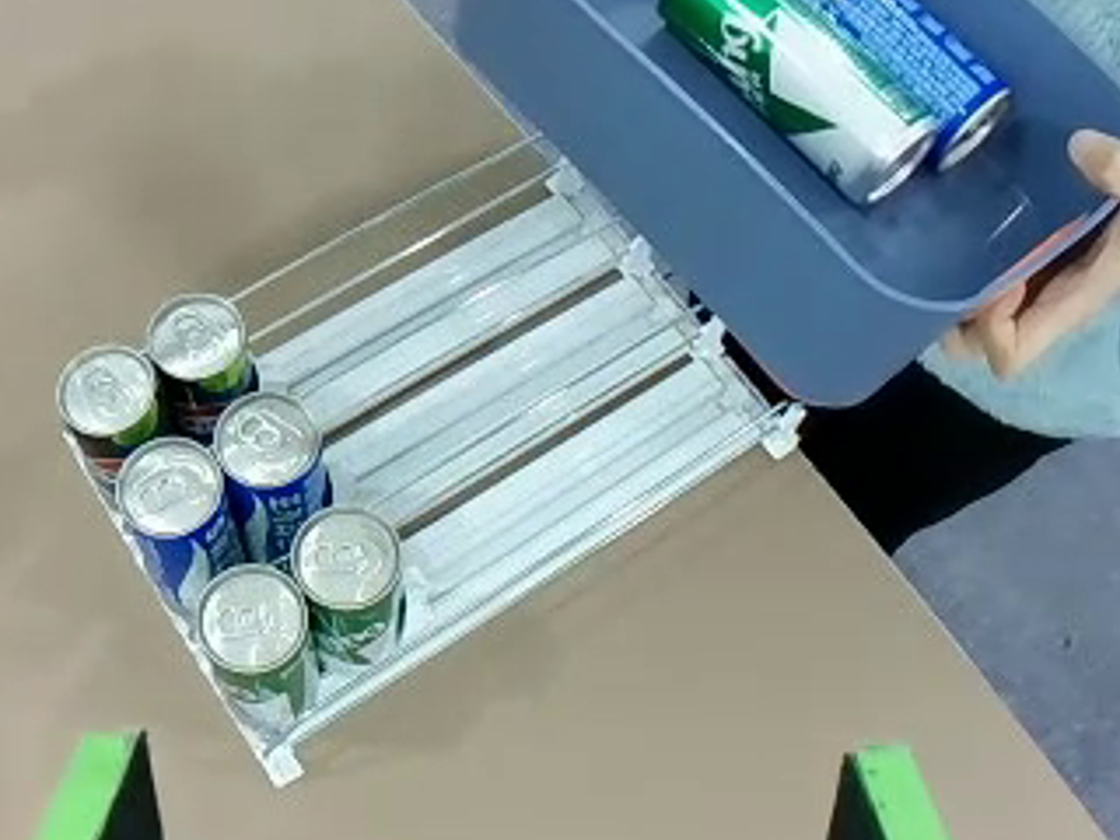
Q: Range to the green can at 348,561? Round it.
A: 0.58 m.
Q: depth of the blue-and-white can at 169,484
Round it.
A: 0.59 m.
Q: check: width of the green can at 348,561 < 0.1 m? True or false?
A: True.
